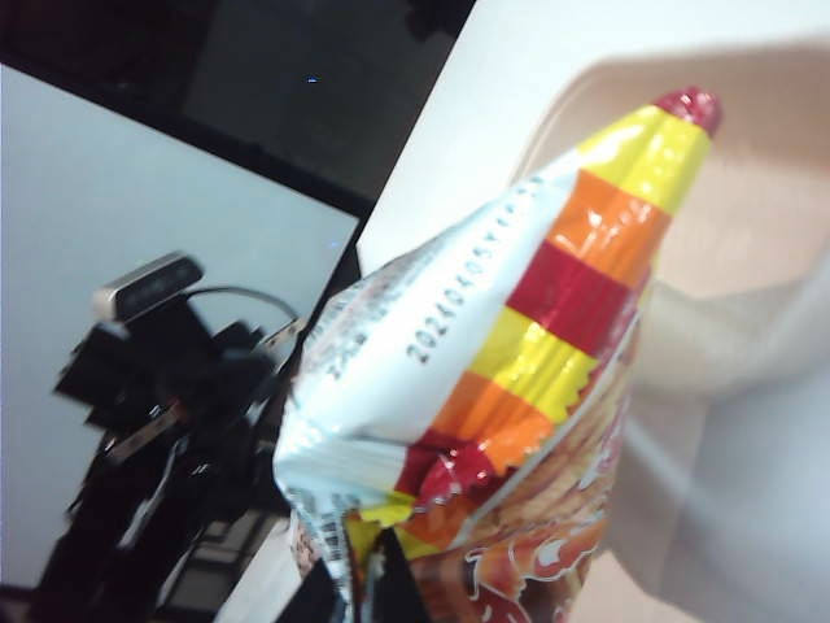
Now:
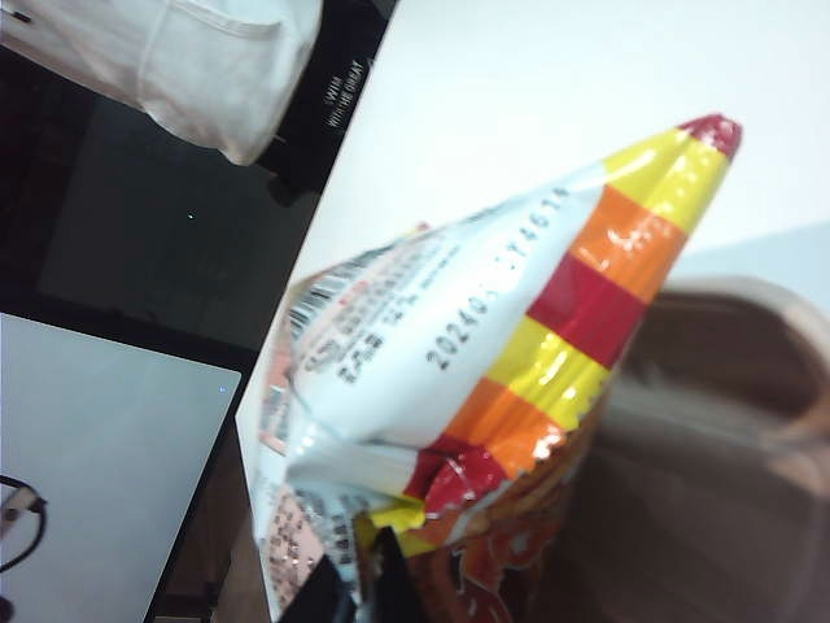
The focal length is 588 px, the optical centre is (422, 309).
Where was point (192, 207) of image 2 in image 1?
[317, 64]
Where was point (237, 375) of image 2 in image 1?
[354, 221]
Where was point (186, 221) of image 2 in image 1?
[310, 79]
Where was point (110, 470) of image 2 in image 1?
[241, 288]
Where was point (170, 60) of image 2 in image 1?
out of view
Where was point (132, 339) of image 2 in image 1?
[268, 174]
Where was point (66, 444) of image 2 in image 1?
[208, 260]
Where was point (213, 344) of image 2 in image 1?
[335, 189]
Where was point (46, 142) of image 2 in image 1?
out of view
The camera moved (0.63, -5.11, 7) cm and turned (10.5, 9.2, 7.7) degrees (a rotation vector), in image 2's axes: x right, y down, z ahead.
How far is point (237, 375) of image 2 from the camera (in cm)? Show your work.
In image 1: (354, 221)
Lens distortion: small
With the camera's turn undone = (354, 221) rotated by (-10.5, -9.2, -7.7) degrees = (252, 345)
Parallax in y = 345 - 375 = -30 px
Pixels from centre = 345 - 309 = 36 px
Depth = (focal length * move down - pixels from centre * move ahead) / parallax = (588 * (-5.11) - 36 * 7) / (-30) = (-3004.68 - 252) / (-30) = -3256.68 / (-30) = 108.6 cm
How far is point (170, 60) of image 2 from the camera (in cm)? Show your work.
In image 1: out of view, so can't triangulate
Depth by eye ~ 77.1 cm
